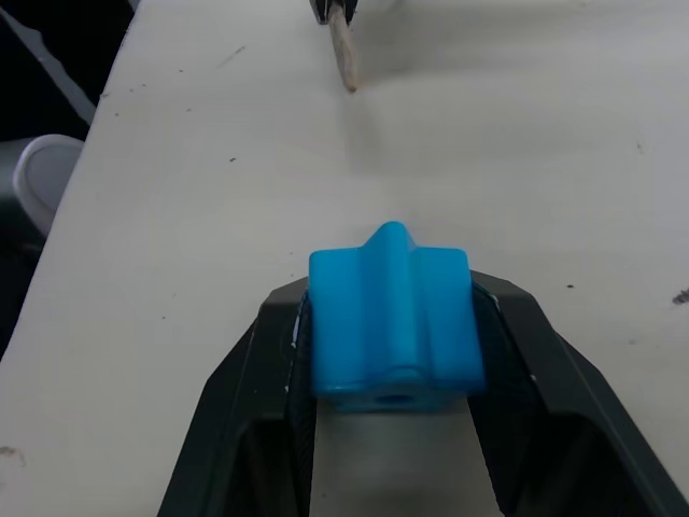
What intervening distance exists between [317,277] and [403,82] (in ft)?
0.285

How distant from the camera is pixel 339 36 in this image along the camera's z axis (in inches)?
4.54

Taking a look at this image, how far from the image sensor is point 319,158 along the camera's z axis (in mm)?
126

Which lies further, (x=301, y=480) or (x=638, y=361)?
(x=638, y=361)

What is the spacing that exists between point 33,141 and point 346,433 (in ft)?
1.007

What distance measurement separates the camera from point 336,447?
0.285 ft

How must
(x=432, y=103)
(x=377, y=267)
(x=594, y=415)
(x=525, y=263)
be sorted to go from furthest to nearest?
(x=432, y=103) > (x=525, y=263) > (x=377, y=267) > (x=594, y=415)

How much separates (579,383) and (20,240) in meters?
0.322

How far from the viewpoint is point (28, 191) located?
0.876 ft

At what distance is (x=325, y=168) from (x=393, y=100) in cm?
3.4

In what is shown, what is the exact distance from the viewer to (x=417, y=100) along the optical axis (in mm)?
135

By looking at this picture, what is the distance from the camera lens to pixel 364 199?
0.118 metres

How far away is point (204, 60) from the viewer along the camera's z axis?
0.500ft

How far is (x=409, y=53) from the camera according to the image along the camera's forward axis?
0.480ft

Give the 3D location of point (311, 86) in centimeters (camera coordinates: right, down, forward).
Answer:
(-1.1, -5.7, 14.1)

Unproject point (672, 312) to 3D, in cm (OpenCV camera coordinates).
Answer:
(7.7, 1.3, 9.7)

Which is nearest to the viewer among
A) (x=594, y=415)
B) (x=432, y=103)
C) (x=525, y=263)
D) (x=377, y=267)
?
(x=594, y=415)

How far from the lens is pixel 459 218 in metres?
0.112

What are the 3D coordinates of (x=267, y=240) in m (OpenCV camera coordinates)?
(-0.021, -0.004, 0.113)

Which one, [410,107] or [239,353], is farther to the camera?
[410,107]

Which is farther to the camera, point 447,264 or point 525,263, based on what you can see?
point 525,263

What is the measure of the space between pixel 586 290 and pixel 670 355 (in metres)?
0.022
